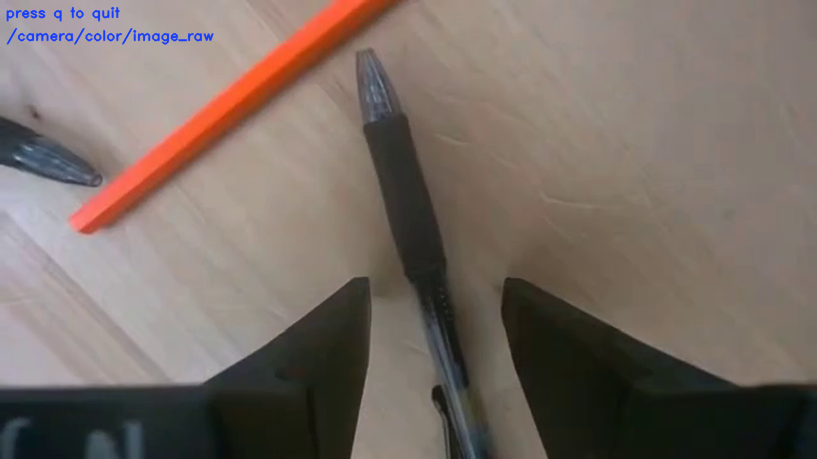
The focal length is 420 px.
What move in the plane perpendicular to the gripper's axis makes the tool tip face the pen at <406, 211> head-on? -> Left 0.5 inches / up 1.0 inches
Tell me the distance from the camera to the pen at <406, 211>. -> 3.9 inches
